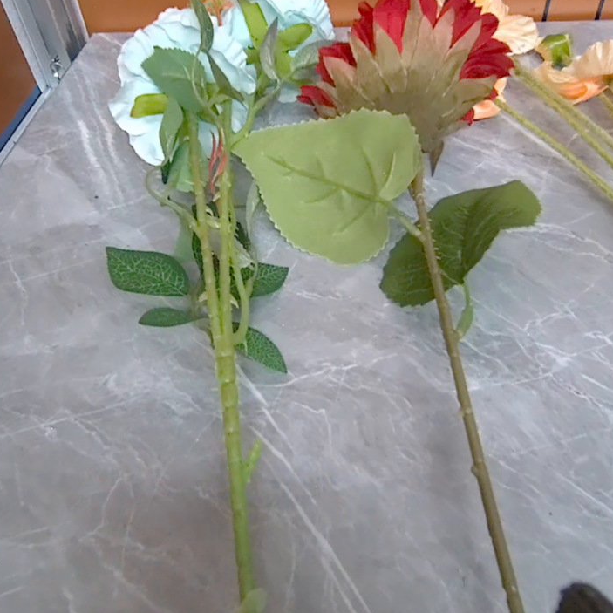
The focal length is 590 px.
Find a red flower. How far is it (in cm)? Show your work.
Location: (418, 52)
Opposite edges: (348, 34), (484, 99)
Size in the image = sqrt((484 - 348)^2 + (99 - 34)^2) = 151 px
True size ≈ 7.0 cm
Distance = focal length * true size / size in the image = 590 * 7.0 / 151 = 27.4 cm
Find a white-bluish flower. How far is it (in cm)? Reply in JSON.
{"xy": [160, 70], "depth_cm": 29.3}
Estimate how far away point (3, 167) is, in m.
0.350
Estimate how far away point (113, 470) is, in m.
0.220
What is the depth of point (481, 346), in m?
0.235
